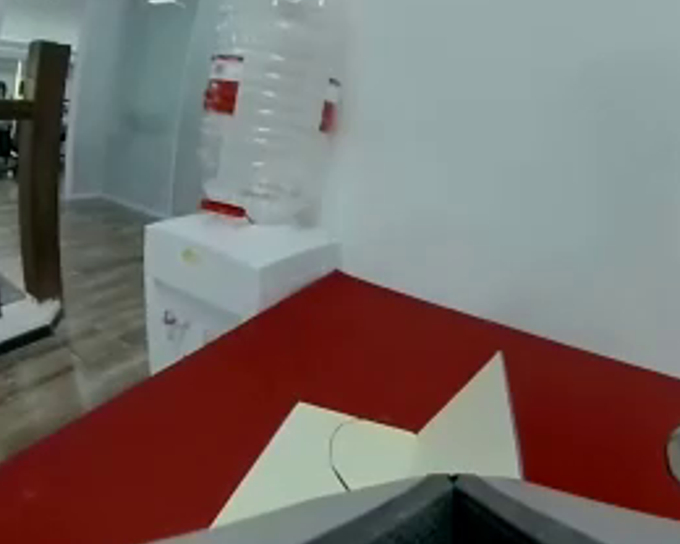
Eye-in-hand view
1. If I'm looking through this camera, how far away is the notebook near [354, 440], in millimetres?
~409 mm
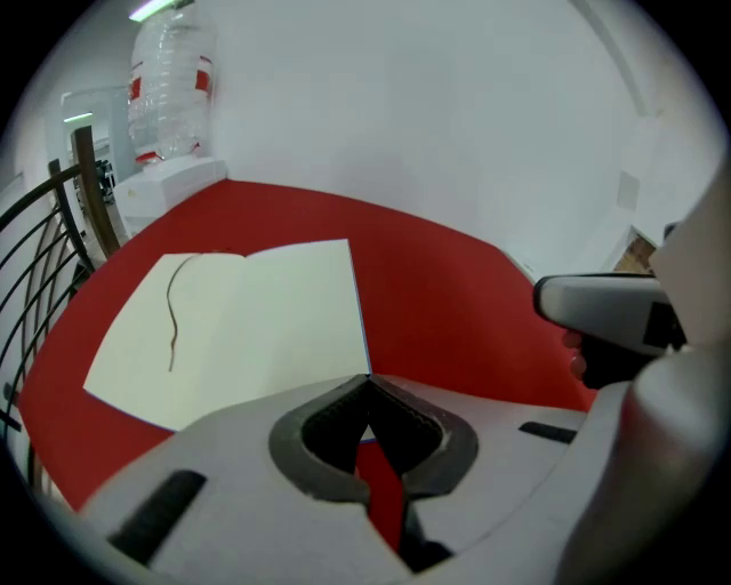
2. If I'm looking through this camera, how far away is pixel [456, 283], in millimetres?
~336 mm
